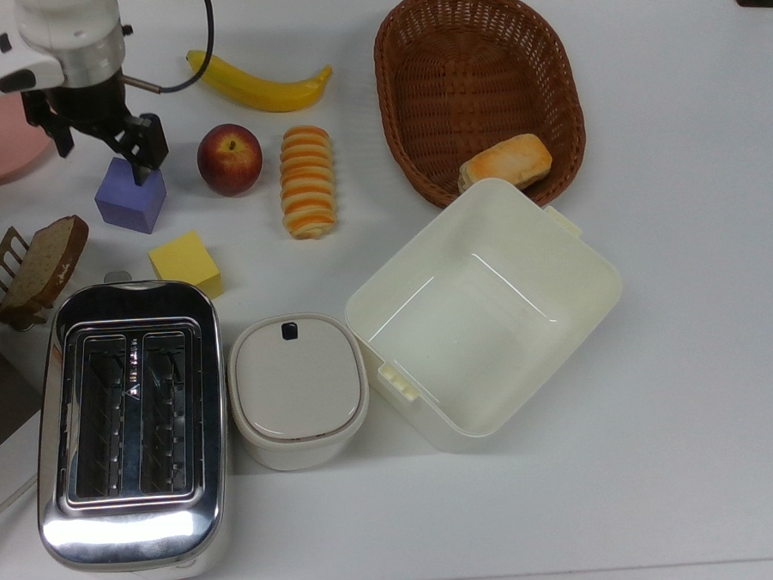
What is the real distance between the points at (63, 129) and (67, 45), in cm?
16.6
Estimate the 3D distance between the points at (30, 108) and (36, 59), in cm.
15.2
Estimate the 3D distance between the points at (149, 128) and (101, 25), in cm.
13.2
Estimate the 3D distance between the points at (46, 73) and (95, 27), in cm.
6.2
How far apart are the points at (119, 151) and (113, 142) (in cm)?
1.3
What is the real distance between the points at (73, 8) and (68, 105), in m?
0.125
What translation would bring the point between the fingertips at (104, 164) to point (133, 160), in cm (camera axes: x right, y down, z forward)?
4.4, 0.4, -5.3
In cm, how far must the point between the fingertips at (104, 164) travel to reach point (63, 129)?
7.1
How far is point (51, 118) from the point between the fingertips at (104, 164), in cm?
7.4
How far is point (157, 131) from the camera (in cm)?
76.5
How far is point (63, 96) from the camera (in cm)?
69.8
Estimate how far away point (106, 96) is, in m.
0.711
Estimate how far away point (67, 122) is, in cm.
76.6
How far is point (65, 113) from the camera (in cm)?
72.0
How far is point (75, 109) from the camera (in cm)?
71.1
